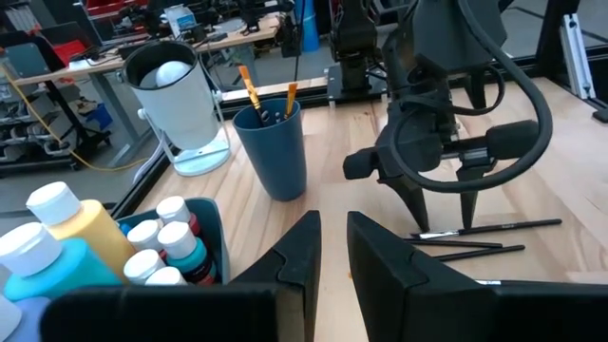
Depth to pixel 331,186, please. [cm] Format: JSON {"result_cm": 43.9}
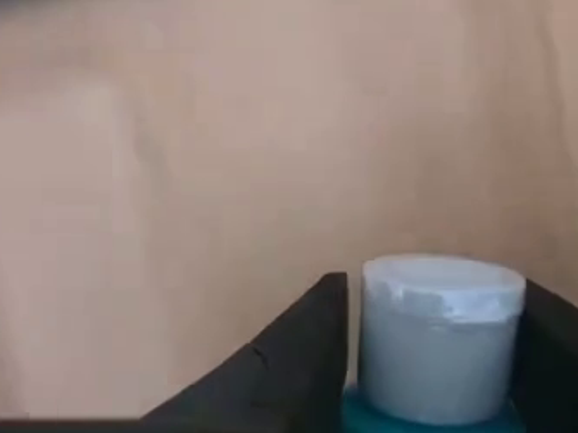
Depth to pixel 523,42, please. [cm] Format: JSON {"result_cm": 10.7}
